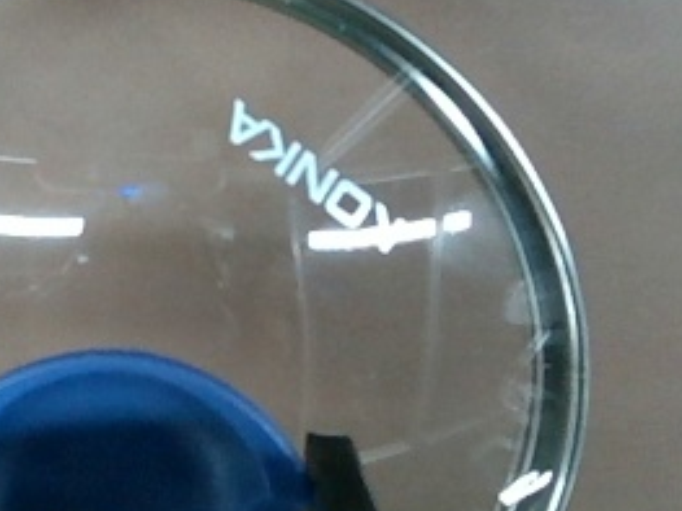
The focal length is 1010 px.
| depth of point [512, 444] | 220 millimeters |
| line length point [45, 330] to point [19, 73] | 64 millimeters |
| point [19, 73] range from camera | 225 millimeters |
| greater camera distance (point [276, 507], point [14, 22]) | point [14, 22] |
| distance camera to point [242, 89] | 235 millimeters |
